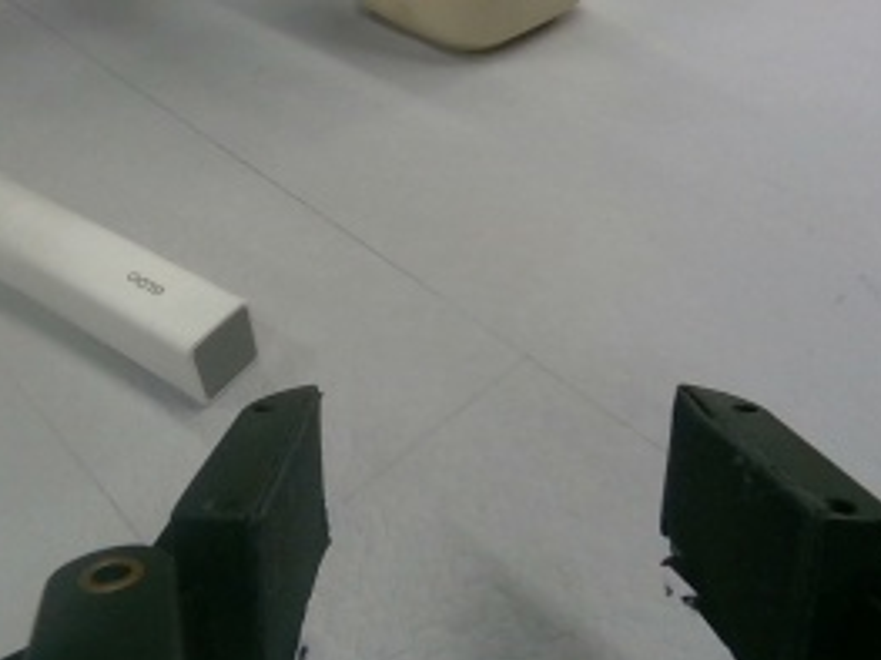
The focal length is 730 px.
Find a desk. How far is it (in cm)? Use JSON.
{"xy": [812, 202], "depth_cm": 21.7}
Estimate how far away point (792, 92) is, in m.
0.258
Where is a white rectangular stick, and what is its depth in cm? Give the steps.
Pixel: (88, 279)
Edges: (71, 321), (115, 235)
Span in pixels = √((115 − 71)² + (321 − 235)²) = 97 px
Physical span ≈ 2.3 cm
Depth = focal length × physical span / span in pixels = 730 × 2.3 / 97 = 17.3 cm
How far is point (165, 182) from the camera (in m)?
0.220
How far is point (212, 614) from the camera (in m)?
0.070
